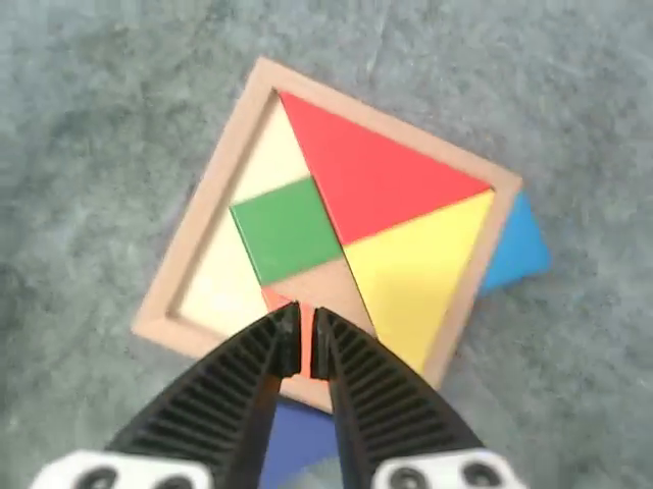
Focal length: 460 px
Prompt: How wide is the green square, so I know how far to open the claw?
1) 1.6 cm
2) 0.3 cm
3) 0.7 cm
4) 3.5 cm
Response: 4

Prompt: I want to know how far the red triangle at x=378, y=183 is from the camera.
1) 28.9 cm
2) 12.4 cm
3) 44.1 cm
4) 18.9 cm
Response: 4

Prompt: Work out how far the yellow triangle at x=406, y=267 is from the camera's viewpoint.
1) 18.8 cm
2) 9.4 cm
3) 4.7 cm
Response: 1

